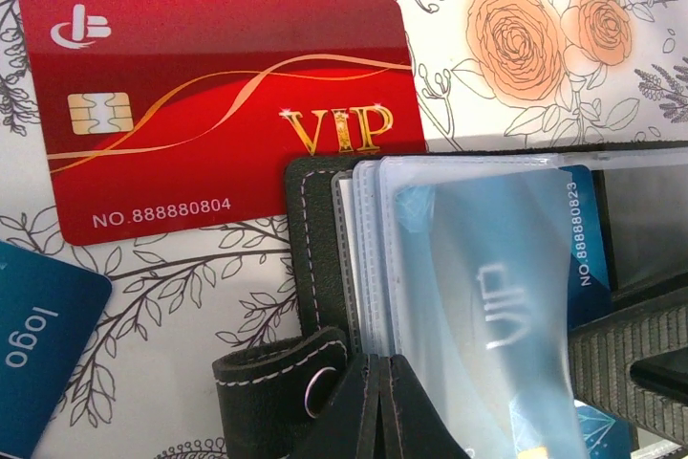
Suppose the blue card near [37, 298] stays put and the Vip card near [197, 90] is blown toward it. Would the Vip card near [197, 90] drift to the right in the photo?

no

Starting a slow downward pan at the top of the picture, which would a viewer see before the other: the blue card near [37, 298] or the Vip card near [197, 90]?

the Vip card

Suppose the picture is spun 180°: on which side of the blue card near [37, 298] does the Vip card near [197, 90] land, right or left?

left

